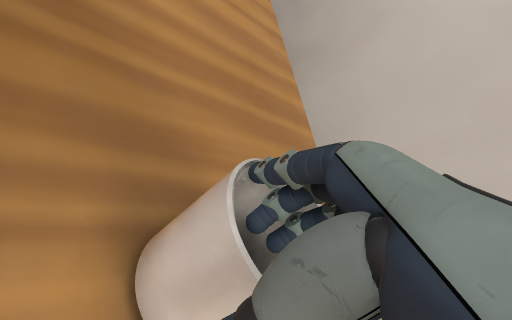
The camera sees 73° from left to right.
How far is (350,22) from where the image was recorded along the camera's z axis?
833 mm

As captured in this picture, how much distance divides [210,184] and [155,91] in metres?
0.089

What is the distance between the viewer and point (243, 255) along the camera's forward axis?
5.76 inches

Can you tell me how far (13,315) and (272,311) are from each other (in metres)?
0.142

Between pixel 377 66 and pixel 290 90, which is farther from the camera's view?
pixel 377 66

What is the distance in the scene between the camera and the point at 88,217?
0.202 metres

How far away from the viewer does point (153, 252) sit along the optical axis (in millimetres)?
196

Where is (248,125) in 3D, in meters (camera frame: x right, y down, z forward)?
(-0.008, -0.037, 0.368)

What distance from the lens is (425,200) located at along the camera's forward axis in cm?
7.3

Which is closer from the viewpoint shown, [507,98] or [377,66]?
[507,98]

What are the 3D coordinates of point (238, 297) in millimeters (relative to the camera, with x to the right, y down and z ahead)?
(-8, 60, 153)

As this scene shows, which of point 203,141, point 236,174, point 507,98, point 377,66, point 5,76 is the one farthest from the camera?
point 377,66

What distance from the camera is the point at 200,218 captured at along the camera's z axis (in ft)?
0.559

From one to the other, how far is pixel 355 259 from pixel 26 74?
0.726 ft

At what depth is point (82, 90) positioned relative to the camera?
234 mm

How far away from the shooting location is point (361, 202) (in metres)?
0.090

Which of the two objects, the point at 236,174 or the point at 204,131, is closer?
the point at 236,174

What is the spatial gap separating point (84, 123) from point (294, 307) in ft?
0.647

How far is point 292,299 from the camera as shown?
0.080 metres

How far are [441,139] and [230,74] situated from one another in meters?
0.481

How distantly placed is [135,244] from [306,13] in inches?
33.88

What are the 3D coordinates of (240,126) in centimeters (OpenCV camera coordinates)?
(-1.6, -3.4, 35.6)

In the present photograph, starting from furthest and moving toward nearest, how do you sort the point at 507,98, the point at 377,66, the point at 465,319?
the point at 377,66 > the point at 507,98 > the point at 465,319
